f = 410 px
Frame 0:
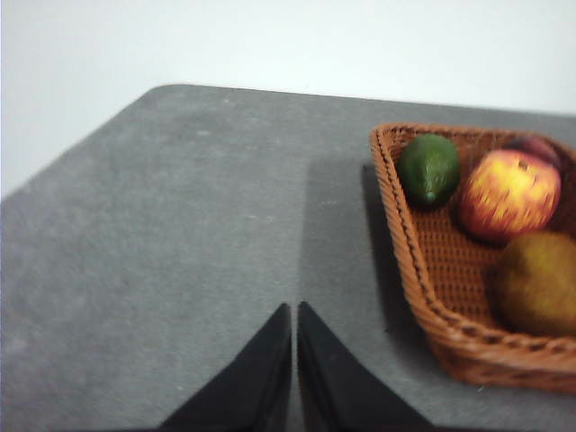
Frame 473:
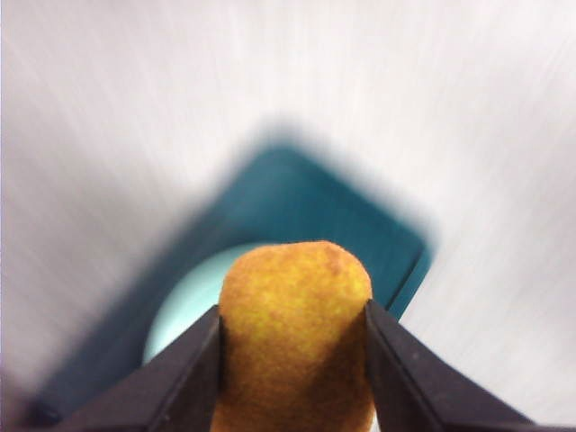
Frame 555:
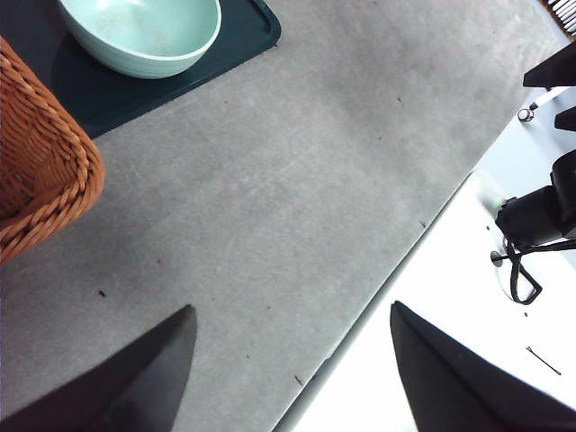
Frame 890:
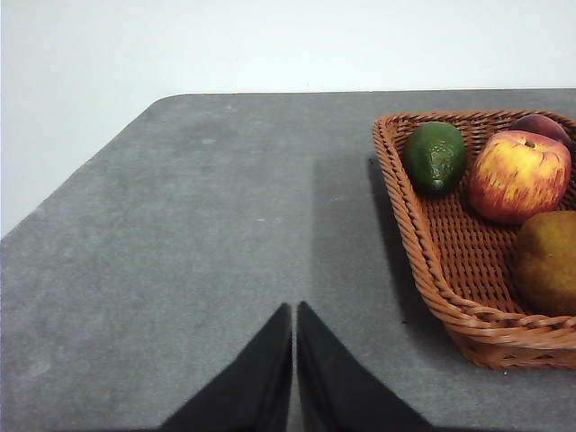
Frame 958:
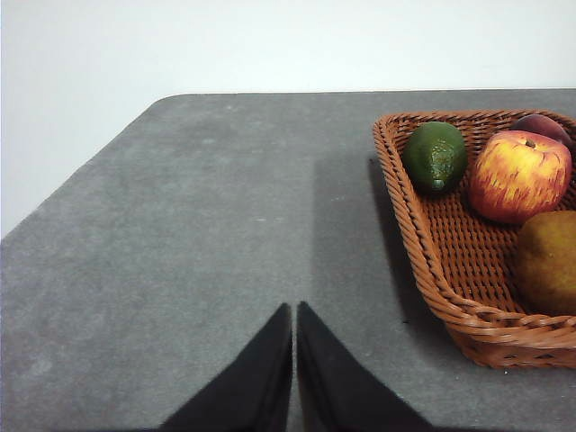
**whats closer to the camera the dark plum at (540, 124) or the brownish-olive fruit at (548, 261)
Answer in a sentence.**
I'd say the brownish-olive fruit.

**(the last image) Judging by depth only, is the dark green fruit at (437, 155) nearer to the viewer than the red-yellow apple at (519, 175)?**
No

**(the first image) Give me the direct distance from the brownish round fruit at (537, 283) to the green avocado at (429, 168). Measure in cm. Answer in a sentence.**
It comes to 14.2 cm.

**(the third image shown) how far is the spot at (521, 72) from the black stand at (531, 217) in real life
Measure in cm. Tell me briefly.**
34.0 cm

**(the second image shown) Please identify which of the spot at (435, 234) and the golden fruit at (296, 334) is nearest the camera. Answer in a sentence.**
The golden fruit at (296, 334) is in front.

